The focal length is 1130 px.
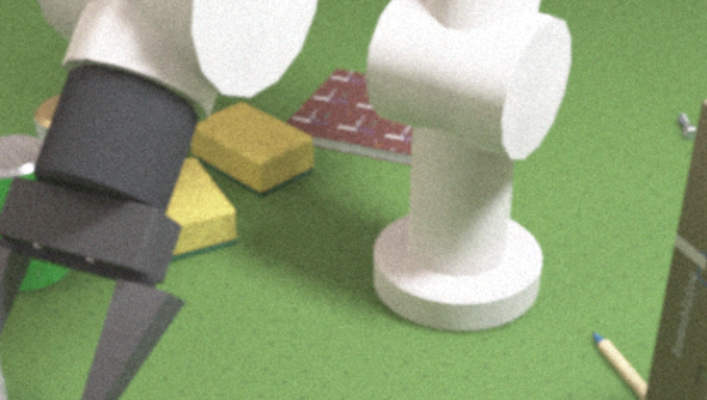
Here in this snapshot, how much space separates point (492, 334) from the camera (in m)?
0.915

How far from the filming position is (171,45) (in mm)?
573

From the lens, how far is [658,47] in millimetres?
1370

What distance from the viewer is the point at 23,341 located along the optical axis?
2.971 ft

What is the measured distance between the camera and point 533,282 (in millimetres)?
928

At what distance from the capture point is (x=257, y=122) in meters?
1.133

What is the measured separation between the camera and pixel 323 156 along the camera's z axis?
45.50 inches

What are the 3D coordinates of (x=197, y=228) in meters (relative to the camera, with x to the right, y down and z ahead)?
(-0.138, 0.025, 0.992)

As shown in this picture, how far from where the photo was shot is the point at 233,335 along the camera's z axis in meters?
0.912

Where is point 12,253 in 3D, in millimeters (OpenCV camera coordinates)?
(-180, 28, 590)

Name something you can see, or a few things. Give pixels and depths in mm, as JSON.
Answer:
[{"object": "sponge", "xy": [253, 149], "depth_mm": 1086}]
